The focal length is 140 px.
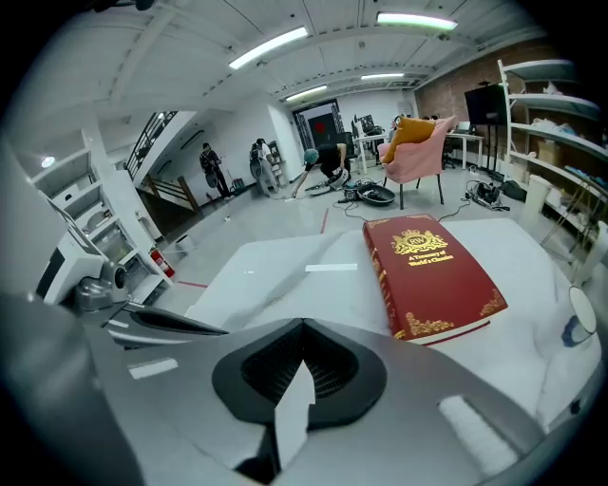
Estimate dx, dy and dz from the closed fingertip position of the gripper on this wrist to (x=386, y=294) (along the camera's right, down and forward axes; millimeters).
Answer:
(130, 16, 87)

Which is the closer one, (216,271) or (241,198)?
(216,271)

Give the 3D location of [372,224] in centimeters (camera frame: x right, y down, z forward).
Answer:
(16.1, -5.7, 31.5)

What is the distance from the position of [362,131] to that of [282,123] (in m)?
2.798

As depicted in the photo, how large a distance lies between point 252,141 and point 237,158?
71.5 cm

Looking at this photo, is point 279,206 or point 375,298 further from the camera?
point 279,206

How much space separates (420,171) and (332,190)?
1.419m

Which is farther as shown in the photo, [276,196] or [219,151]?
[219,151]

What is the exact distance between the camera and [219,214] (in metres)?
2.754

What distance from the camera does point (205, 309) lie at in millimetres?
314

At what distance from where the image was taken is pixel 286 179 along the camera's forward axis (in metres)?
3.905

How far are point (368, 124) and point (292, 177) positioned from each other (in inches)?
97.95

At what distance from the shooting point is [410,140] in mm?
874

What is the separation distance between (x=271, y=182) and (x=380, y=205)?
291.4 centimetres

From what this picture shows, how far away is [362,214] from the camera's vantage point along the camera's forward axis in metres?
1.356

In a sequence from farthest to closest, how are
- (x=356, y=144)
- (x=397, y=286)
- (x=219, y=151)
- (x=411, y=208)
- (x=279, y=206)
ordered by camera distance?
(x=219, y=151), (x=356, y=144), (x=279, y=206), (x=411, y=208), (x=397, y=286)

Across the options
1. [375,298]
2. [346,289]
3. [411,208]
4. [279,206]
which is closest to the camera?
[375,298]

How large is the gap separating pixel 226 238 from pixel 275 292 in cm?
197.3

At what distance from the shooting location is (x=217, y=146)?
3490 millimetres

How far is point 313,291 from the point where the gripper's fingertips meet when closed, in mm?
181

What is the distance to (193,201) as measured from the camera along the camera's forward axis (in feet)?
12.112

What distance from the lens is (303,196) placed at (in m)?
2.476

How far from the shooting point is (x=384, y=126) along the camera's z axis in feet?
11.912

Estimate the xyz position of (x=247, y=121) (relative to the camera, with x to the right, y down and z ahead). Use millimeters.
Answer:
(-1572, -3541, 3080)

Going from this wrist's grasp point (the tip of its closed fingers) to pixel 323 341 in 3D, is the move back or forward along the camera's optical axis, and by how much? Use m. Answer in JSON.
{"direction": "back", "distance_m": 0.020}

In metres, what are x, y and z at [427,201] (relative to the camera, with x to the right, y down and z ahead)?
(1.322, -0.509, 1.228)

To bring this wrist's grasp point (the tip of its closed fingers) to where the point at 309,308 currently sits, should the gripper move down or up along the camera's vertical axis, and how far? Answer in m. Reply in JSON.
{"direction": "down", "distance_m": 0.057}
